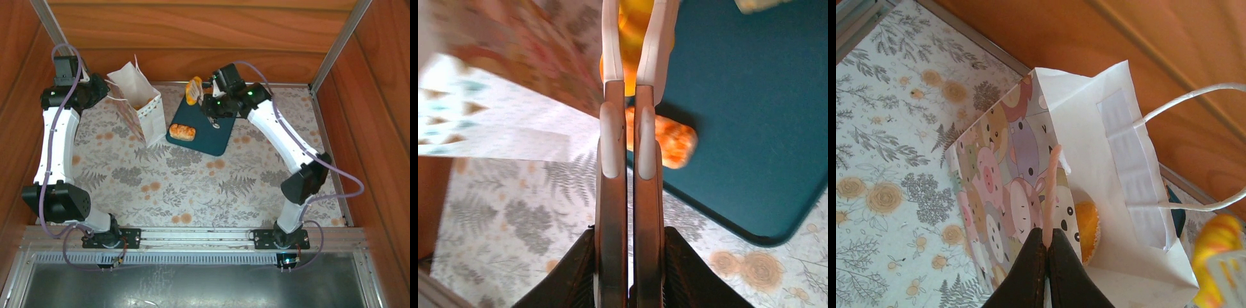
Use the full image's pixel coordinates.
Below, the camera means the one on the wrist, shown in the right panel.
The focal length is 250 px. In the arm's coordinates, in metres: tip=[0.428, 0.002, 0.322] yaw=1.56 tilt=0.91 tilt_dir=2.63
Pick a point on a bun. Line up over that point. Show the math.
Bun: at (1087, 222)
Going straight down, the gripper lands at: (929, 234)
Gap right in the picture ≈ 0.139 m
Gap up in the picture ≈ 0.013 m
Picture right, in the arm's axes = (cos(yaw), sin(yaw)) = (cos(1.56), sin(1.56)) = (0.011, 1.000)
Picture up, in the arm's axes = (-sin(yaw), cos(yaw)) = (-1.000, 0.011)
Move = gap right × picture right + gap up × picture up = 0.139 × (0.011, 1.000) + 0.013 × (-1.000, 0.011) = (-0.011, 0.139) m
New position = tip + move = (0.428, 0.002) + (-0.011, 0.139) = (0.417, 0.141) m
Distance to move = √((-0.011)² + 0.139²) = 0.139 m
Already lined up (within 0.02 m)? 0.139 ≥ 0.02, so no
